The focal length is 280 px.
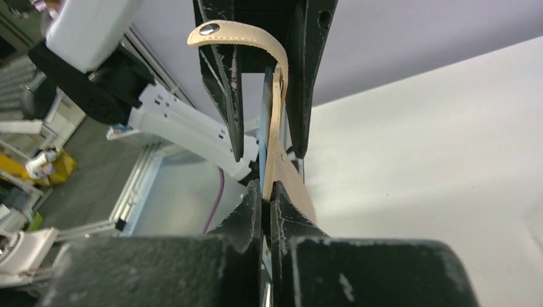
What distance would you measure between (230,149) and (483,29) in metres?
0.599

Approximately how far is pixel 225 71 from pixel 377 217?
402 mm

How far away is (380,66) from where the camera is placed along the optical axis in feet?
2.192

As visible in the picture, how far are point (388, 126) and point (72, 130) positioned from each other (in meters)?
4.668

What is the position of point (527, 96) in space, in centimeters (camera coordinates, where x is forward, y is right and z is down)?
(48.2, 45.2, -10.1)

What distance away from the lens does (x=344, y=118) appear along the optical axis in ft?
2.110

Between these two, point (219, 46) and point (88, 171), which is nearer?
point (219, 46)

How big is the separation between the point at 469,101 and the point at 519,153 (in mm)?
140

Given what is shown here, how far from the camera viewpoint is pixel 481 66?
0.565 metres

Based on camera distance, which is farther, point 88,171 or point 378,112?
point 88,171

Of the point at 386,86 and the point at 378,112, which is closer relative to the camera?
the point at 378,112

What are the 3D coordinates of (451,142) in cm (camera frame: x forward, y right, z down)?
(48.9, 32.2, -2.1)

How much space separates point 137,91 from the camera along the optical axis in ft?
1.279

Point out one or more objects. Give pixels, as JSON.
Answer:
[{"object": "holder", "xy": [277, 128]}]

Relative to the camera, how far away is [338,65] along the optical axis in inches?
26.60

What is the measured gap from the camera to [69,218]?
98.46 inches

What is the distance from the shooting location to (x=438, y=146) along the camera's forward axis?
49.5 cm

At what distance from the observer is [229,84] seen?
6.09 inches
